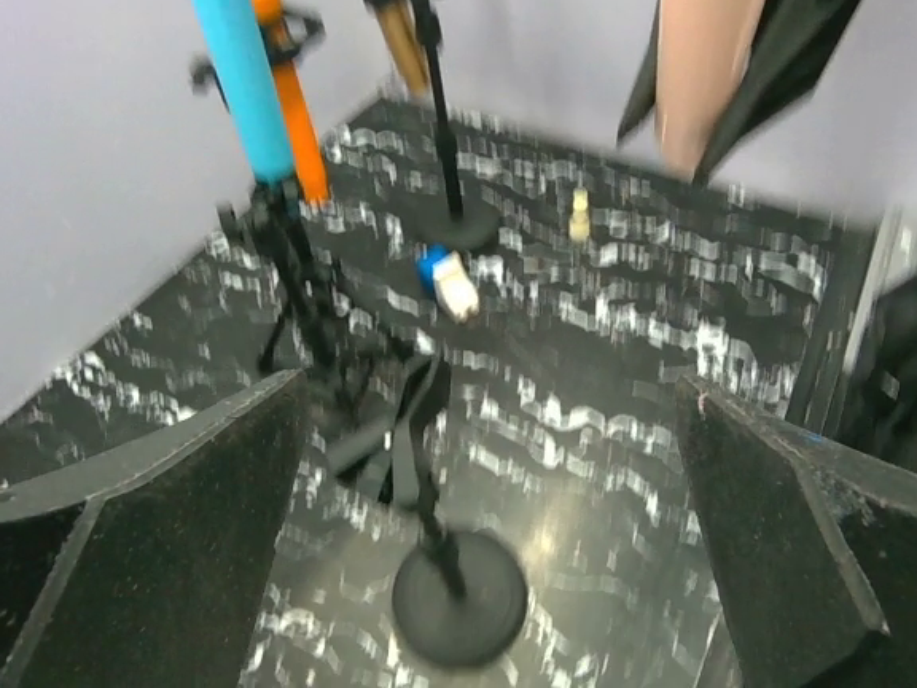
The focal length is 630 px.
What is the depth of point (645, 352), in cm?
64.7
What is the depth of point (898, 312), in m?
0.50
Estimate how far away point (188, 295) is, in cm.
74.0
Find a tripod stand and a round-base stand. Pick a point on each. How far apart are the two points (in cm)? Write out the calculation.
Tripod stand: at (457, 230), depth ≈ 75.7 cm
Round-base stand: at (465, 633), depth ≈ 49.1 cm
Gap across the image ≈ 35.3 cm
Depth gap = 75.7 - 49.1 = 26.6 cm
Total distance = √(gap across the image² + depth gap²) = √(35.3² + 26.6²) = 44.2 cm
